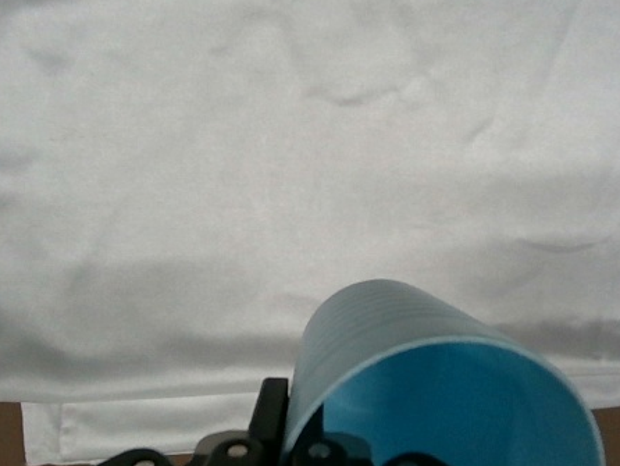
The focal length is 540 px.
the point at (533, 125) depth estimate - 0.366m
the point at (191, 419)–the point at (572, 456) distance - 0.275m
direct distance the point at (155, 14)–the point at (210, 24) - 0.035m
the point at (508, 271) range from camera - 0.373m
